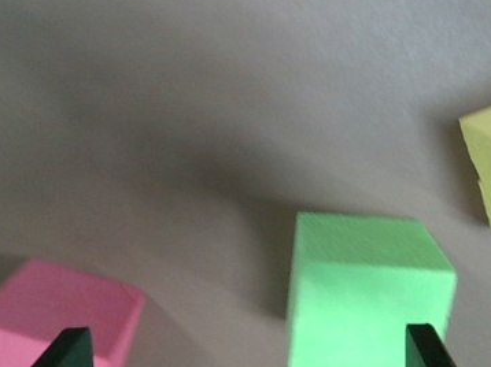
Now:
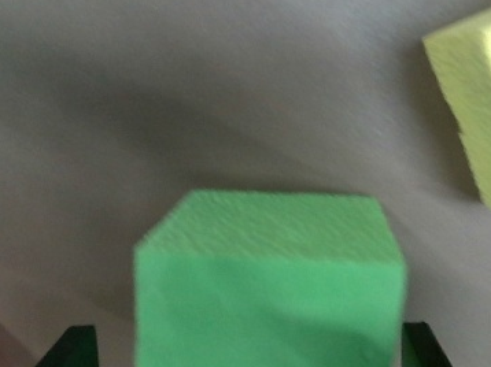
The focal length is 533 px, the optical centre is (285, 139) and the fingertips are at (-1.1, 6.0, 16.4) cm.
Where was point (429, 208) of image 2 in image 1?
[454, 229]
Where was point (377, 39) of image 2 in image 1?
[426, 113]
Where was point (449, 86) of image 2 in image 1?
[476, 155]
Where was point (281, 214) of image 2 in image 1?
[368, 234]
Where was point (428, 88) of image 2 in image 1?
[459, 149]
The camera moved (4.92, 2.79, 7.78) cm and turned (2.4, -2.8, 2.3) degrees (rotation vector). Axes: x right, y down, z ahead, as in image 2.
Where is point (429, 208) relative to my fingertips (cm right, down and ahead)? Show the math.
In image 1: (454, 229)
Lens distortion: small
With the camera's turn undone = (454, 229) rotated by (-2.4, 2.8, -2.3) degrees = (489, 246)
Shift in x = 489 - 429 = 60 px
Pixels from centre = 489 - 285 = 204 px
Depth = (focal length * move right - pixels from centre * move ahead) / shift = (533 * 4.92 - 204 * 7.78) / 60 = (2622.36 - 1587.12) / 60 = 1035.24 / 60 = 17.3 cm
Right of the camera = (x - centre x) * depth / focal length = (429 - 285) * 17.3 / 533 = 4.7 cm
Down from the camera = (y - centre y) * depth / focal length = (208 - 139) * 17.3 / 533 = 2.2 cm
Offset = (right, down, depth) - fingertips = (4.7, 2.2, 17.3) - (-1.1, 6.0, 16.4) = (5.8, -3.8, 0.9) cm
Between the fingers? no
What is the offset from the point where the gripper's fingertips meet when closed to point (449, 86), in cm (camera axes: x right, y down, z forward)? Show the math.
In image 1: (476, 155)
Lens distortion: small
With the camera's turn undone = (476, 155) rotated by (-2.4, 2.8, -2.3) degrees = (507, 170)
Shift in y = 170 - 86 = 84 px
Pixels from centre = 170 - 139 = 31 px
Depth = (focal length * move down - pixels from centre * move ahead) / shift = (533 * 2.79 - 31 * 7.78) / 84 = (1487.07 - 241.18) / 84 = 1245.89 / 84 = 14.8 cm
Right of the camera = (x - centre x) * depth / focal length = (449 - 285) * 14.8 / 533 = 4.6 cm
Down from the camera = (y - centre y) * depth / focal length = (86 - 139) * 14.8 / 533 = -1.5 cm
Offset = (right, down, depth) - fingertips = (4.6, -1.5, 14.8) - (-1.1, 6.0, 16.4) = (5.7, -7.5, -1.6) cm
Between the fingers? no
